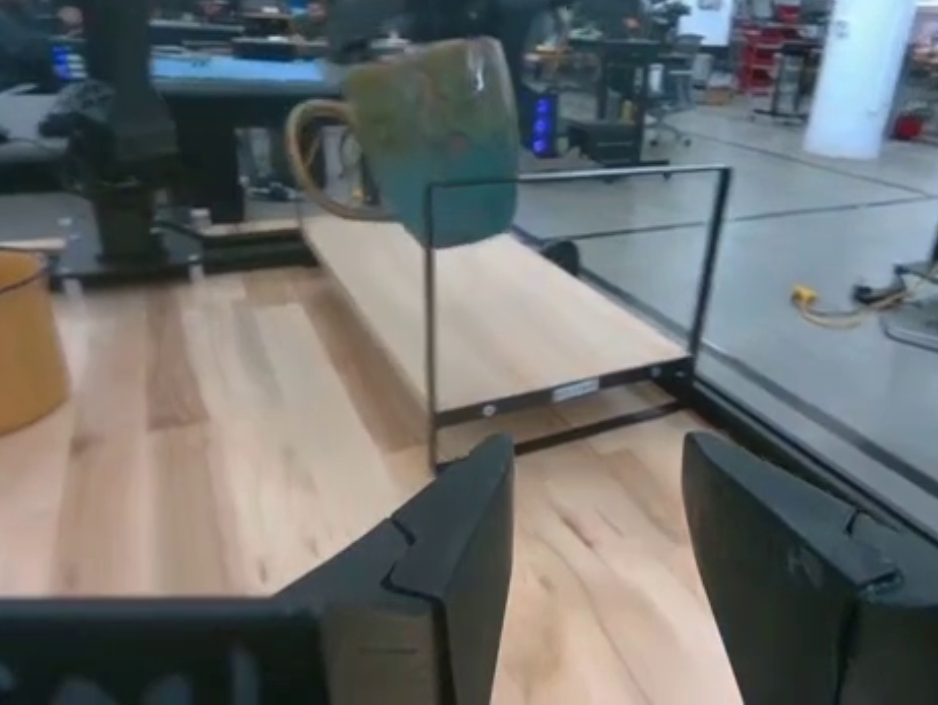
how far left right up down to get on the speckled olive-and-teal glazed mug seen at [427, 108]
A rough figure will do. Answer in a sentence.

To point right at the speckled olive-and-teal glazed mug seen at [427, 108], I need to shift 7 centimetres to the left and 5 centimetres up.

How far is the black frame bar seen at [671, 372] laterally from where the fingertips are? A rough figure will do. Answer in a sentence.

With respect to the gripper tips, the lateral displacement of the black frame bar seen at [671, 372] is 9 centimetres to the right.

Along the approach vector, what's the offset from the TCP to the black frame bar seen at [671, 372]? A rough figure will do. Answer in a sentence.

Depth-wise, along the approach, the black frame bar seen at [671, 372] lies in front of the fingers by 35 centimetres.

How far forward, along the gripper's axis, is the speckled olive-and-teal glazed mug seen at [427, 108] from the tips of the jaws? A rough figure will do. Answer in a sentence.

The axial distance from the jaws to the speckled olive-and-teal glazed mug seen at [427, 108] is 29 centimetres.

